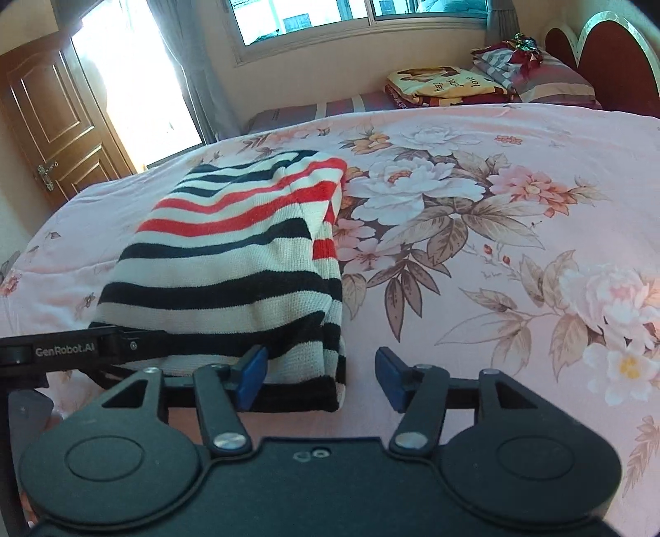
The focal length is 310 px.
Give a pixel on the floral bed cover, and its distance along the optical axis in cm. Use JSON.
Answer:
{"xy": [495, 231], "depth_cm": 22.5}

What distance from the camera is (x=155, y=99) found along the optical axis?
2.158 m

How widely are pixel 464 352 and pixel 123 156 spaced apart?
2664 mm

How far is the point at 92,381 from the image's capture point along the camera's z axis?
0.216 metres

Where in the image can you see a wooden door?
[45,124]

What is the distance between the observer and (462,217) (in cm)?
24.8

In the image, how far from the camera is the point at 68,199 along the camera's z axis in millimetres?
1460

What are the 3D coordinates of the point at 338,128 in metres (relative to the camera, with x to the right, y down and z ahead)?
(0.022, -0.240, 0.443)

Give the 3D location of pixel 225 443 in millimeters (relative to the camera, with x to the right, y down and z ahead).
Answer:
(-21, 34, 55)

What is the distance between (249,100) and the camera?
1.674 m

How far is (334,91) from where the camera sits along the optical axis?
1.616m

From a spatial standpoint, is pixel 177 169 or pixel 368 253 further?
pixel 177 169

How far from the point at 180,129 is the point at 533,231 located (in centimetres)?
347.5

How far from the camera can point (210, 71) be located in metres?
1.473

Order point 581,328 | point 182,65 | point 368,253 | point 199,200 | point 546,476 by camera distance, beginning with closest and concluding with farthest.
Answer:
point 546,476
point 581,328
point 368,253
point 199,200
point 182,65

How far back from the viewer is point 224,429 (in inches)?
2.37

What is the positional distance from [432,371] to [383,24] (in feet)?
6.592

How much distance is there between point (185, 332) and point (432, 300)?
167 mm

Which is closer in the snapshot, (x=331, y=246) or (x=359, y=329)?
(x=359, y=329)
